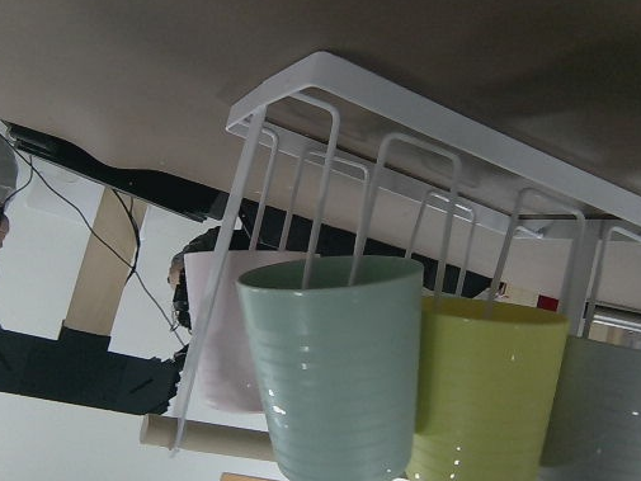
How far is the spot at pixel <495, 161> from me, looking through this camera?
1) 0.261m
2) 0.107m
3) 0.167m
1) 0.261m

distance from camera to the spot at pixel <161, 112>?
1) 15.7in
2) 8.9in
1) 15.7in

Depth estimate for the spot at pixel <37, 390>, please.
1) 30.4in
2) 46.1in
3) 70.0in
2) 46.1in

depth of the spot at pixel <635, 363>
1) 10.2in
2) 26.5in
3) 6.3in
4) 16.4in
1) 10.2in

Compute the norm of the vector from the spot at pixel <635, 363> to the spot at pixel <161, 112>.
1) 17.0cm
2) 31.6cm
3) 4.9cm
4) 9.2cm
2) 31.6cm

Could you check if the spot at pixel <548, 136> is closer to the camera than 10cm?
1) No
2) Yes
1) No

